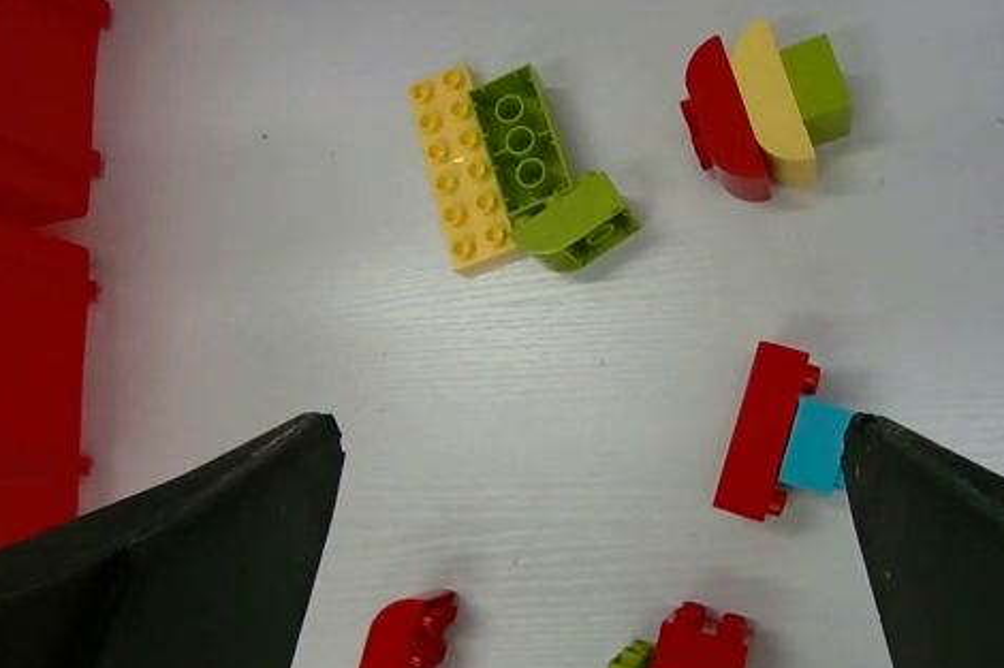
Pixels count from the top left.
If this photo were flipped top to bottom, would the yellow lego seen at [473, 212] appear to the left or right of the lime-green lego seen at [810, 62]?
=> left
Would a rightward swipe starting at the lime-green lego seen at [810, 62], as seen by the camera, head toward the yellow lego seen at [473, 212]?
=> no
